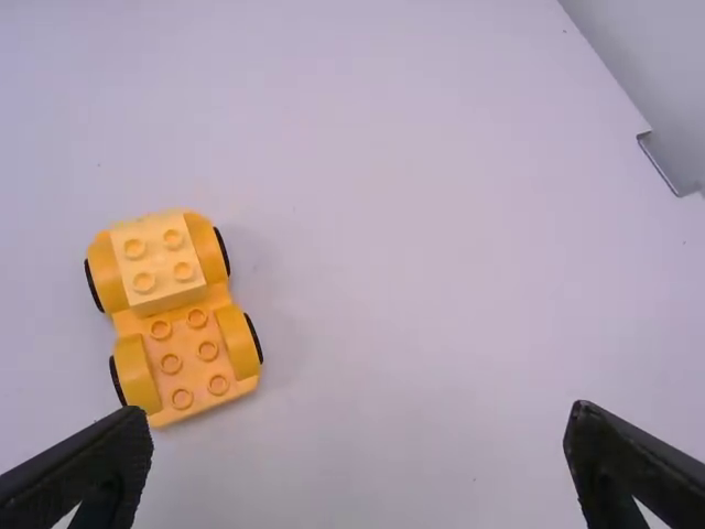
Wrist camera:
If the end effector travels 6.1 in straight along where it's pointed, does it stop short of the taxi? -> no
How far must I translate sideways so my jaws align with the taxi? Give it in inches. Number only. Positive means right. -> -3.1
